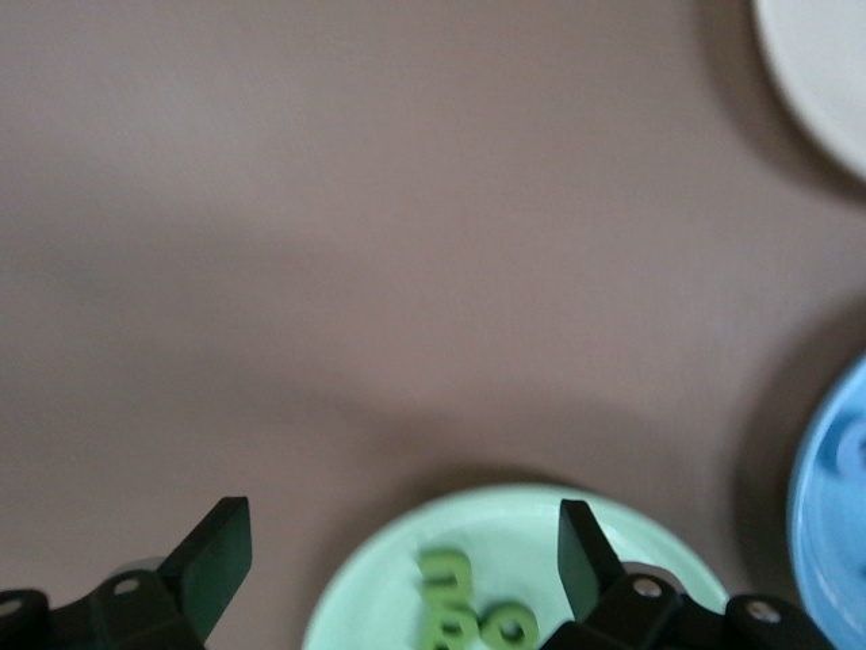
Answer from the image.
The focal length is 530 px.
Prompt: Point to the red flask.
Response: I don't see any red flask in this image.

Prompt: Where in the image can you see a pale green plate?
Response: [366, 597]

